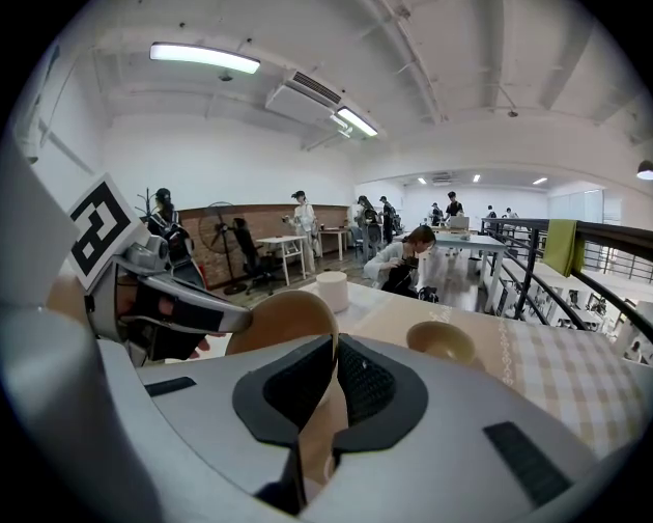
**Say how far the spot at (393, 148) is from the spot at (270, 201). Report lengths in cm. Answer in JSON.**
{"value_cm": 342}

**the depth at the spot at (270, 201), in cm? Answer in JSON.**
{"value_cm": 296}

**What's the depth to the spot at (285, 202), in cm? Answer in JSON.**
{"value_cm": 319}

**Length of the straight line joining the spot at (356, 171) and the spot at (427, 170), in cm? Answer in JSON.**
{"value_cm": 210}

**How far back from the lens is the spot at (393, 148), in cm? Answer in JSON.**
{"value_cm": 339}

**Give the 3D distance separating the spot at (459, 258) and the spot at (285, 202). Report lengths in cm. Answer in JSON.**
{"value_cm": 419}

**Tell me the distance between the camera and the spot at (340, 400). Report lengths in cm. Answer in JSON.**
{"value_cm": 18}

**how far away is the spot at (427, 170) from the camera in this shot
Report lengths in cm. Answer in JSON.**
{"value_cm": 303}

